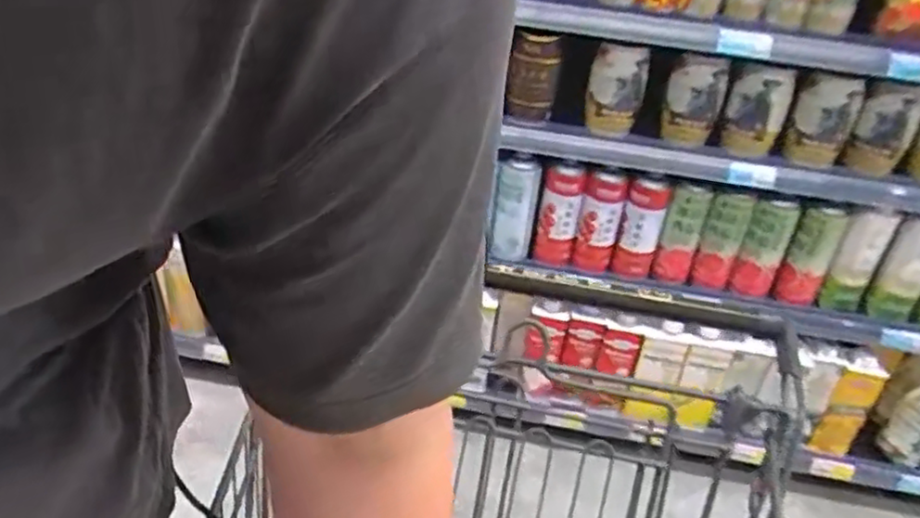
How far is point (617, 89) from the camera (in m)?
1.219
